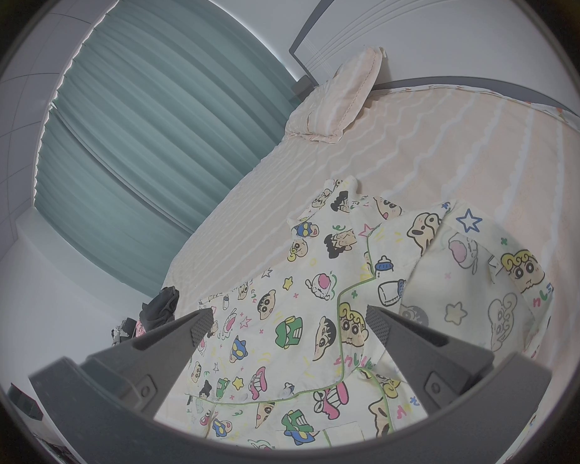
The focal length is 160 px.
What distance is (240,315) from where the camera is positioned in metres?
0.286

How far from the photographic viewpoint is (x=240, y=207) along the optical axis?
0.735 meters

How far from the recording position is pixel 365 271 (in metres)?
0.181

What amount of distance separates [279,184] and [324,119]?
11.02 inches

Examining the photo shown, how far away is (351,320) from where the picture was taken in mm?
153

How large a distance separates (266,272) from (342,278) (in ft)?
0.489

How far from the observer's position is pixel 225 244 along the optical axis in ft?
1.930

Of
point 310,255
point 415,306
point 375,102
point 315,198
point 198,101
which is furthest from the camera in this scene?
point 198,101

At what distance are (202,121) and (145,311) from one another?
1381mm

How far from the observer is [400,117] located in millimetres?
310

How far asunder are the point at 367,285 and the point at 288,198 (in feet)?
1.126

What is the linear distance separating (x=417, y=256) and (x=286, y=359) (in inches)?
7.82

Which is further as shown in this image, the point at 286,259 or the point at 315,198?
the point at 315,198

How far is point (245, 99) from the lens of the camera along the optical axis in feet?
3.535

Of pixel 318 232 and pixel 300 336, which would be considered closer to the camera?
pixel 300 336

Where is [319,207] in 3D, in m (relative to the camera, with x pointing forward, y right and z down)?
(0.325, 0.060, -0.050)

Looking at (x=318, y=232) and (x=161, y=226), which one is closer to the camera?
(x=318, y=232)

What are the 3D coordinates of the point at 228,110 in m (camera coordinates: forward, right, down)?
(1.080, -0.496, -0.999)

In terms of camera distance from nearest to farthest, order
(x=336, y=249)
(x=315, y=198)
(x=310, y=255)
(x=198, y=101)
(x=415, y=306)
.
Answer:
(x=415, y=306) < (x=336, y=249) < (x=310, y=255) < (x=315, y=198) < (x=198, y=101)

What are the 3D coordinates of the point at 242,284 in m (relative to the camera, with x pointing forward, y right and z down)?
(0.334, -0.101, 0.115)

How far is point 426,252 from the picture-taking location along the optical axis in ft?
0.451

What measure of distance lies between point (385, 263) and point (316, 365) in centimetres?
13.6

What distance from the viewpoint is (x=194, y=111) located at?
100.3cm
